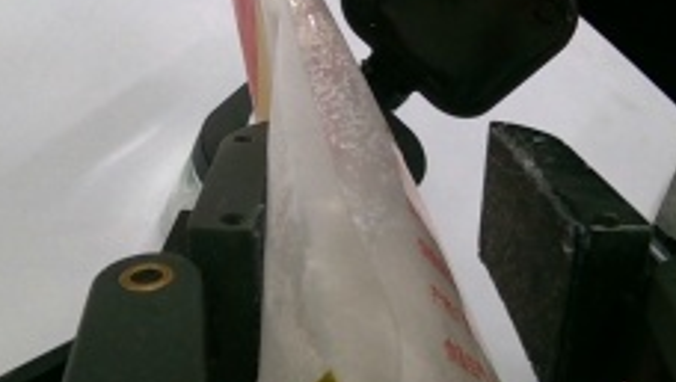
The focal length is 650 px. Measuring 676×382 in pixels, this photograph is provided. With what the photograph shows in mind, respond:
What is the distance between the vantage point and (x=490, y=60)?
222 millimetres

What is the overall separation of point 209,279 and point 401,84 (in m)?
0.184

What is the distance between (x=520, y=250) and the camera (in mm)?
95

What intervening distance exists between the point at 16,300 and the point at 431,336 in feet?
0.732

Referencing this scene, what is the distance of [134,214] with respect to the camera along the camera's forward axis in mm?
281

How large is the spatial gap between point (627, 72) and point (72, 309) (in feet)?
1.291

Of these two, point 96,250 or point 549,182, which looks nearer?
point 549,182

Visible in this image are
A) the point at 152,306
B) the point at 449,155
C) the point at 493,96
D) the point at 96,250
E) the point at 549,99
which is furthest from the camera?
the point at 549,99

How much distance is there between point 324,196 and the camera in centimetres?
8.2

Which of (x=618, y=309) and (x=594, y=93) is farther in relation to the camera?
(x=594, y=93)

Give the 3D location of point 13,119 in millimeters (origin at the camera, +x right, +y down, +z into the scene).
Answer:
(-141, -31, 275)

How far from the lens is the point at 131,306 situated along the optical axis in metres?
0.069

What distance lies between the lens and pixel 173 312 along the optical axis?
0.225ft

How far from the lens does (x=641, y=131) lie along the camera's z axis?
1.447 feet

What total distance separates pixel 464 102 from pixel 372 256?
171 millimetres

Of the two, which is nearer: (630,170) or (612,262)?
(612,262)

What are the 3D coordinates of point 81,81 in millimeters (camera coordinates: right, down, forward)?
(-119, -51, 294)

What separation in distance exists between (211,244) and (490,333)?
27.8cm

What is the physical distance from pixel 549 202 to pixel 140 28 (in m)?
0.279

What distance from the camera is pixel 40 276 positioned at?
0.255 meters

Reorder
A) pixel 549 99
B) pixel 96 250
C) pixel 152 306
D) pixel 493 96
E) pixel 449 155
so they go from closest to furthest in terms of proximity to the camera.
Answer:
pixel 152 306 → pixel 493 96 → pixel 96 250 → pixel 449 155 → pixel 549 99

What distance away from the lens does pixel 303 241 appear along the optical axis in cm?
7.8

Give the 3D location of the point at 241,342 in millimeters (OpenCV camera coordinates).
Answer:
(-12, 19, 80)
